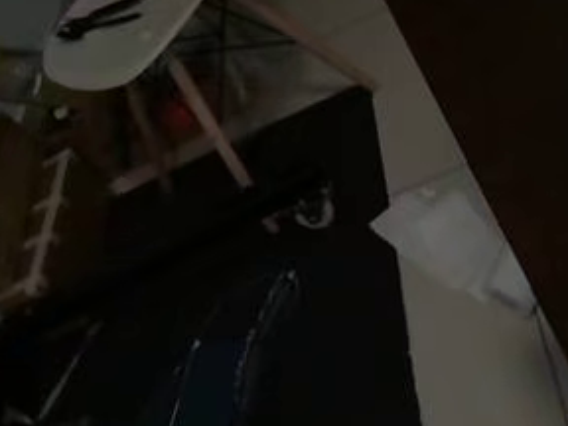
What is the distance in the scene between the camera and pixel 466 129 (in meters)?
0.333

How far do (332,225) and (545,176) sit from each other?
0.949 metres

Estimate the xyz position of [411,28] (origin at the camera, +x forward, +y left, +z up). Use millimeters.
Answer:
(389, -62, 90)

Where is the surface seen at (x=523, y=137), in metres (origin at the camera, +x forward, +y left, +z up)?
(0.312, -0.095, 0.030)

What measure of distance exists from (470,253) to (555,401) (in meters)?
0.246

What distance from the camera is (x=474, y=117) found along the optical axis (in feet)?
1.094

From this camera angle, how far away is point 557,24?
1.095 ft

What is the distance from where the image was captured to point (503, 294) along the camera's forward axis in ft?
3.352

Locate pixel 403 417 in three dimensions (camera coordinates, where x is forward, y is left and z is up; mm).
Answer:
(1002, -149, -255)

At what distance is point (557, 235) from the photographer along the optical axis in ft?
0.924

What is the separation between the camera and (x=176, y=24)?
1.155 meters

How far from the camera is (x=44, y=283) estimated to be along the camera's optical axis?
4.517ft

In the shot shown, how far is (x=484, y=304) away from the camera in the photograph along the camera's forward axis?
1.032m

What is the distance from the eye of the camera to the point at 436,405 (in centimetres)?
98.6
